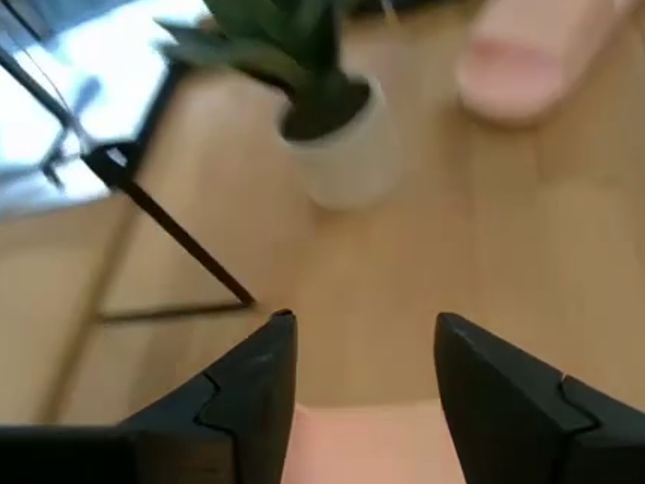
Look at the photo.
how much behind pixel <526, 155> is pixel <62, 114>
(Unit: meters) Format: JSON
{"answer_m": 2.487}
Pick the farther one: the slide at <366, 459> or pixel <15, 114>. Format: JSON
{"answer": "pixel <15, 114>"}
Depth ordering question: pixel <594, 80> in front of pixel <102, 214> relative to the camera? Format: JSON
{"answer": false}
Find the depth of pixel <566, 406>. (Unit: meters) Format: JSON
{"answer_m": 0.064}
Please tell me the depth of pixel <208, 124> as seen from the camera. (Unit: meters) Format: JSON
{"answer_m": 0.593}
